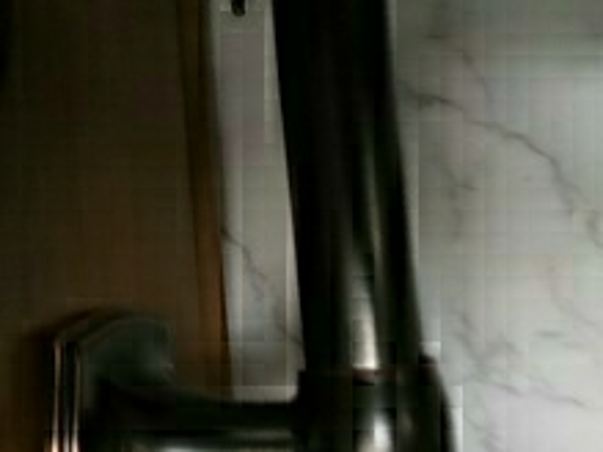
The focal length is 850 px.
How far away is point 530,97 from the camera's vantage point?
8.71 inches

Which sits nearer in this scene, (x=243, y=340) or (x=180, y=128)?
(x=180, y=128)

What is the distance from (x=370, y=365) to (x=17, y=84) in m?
0.07

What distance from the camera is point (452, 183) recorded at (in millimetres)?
225

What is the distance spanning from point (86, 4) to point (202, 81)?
2.76 inches

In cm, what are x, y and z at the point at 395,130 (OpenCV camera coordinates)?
(1.7, -1.7, 15.1)

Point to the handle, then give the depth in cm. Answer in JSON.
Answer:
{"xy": [340, 202], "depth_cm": 14.7}

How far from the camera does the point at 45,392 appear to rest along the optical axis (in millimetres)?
137

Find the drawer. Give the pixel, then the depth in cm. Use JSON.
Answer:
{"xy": [92, 175], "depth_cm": 16.1}

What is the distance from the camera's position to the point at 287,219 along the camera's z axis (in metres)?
0.23

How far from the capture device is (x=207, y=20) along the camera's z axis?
0.784 ft

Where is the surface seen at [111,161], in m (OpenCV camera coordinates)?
(-0.038, -0.013, 0.170)

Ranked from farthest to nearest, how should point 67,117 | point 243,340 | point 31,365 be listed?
point 243,340 → point 67,117 → point 31,365

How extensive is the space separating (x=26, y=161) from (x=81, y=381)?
37 mm

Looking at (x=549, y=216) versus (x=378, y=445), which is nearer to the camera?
(x=378, y=445)

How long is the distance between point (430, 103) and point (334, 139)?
0.285ft

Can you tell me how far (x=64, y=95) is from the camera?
0.500ft

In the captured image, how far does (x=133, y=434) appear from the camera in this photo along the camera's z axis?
0.14m

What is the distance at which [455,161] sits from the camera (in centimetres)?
22.5
